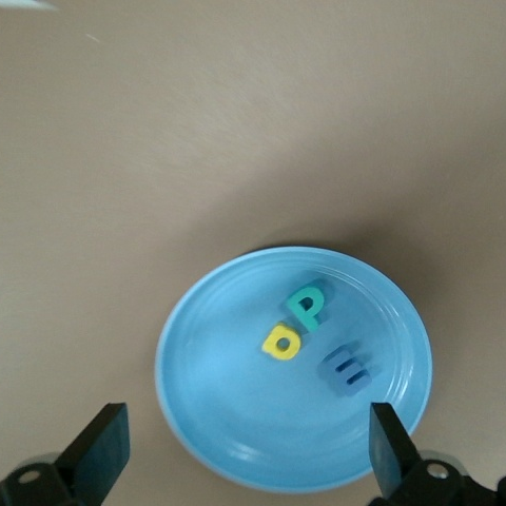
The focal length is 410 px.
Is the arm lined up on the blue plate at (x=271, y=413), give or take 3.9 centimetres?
Nope.
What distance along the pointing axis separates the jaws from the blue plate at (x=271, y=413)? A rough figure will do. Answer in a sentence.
To be level with the blue plate at (x=271, y=413), the gripper must still advance 15 centimetres.
